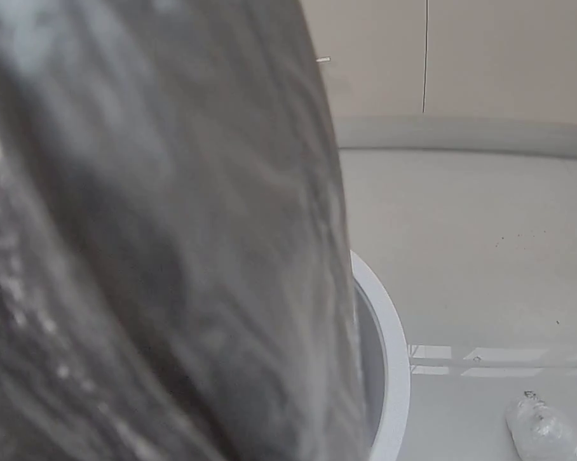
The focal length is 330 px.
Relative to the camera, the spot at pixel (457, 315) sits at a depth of 40 centimeters.
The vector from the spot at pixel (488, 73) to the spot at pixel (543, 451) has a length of 53 centimeters.
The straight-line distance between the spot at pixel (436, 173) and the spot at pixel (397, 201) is 11 centimeters.
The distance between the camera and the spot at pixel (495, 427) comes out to 30 centimeters.
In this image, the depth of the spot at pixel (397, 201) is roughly 57 centimeters.
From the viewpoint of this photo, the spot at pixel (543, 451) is 23 centimeters away.
